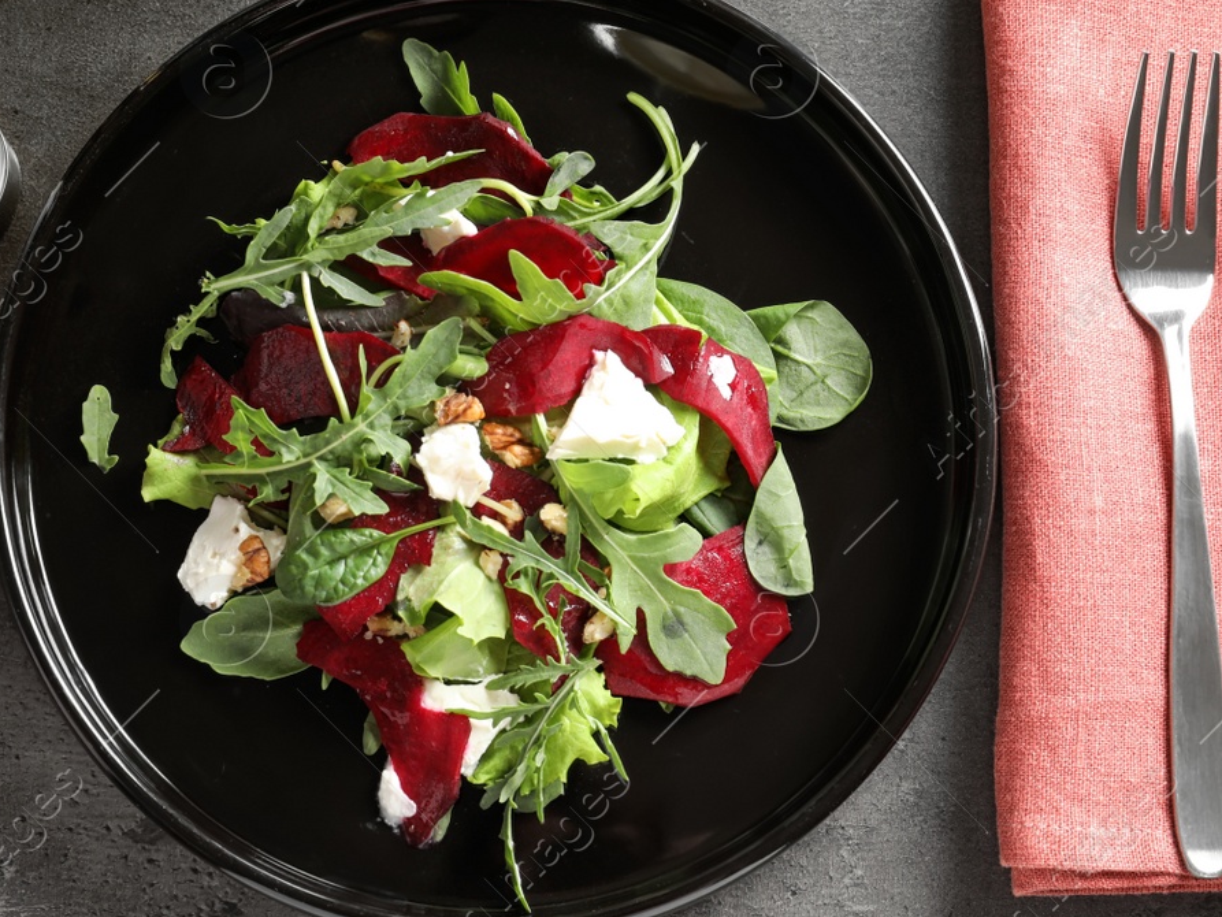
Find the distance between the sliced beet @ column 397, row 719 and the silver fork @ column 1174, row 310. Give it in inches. around 8.3 inches
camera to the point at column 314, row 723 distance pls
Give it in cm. around 45.1 centimeters
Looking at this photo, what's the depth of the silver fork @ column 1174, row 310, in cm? around 45.9 centimeters
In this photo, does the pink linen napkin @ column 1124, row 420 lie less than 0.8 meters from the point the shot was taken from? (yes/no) yes
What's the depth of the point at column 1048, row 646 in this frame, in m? around 0.455 meters
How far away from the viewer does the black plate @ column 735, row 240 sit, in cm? around 46.1 centimeters
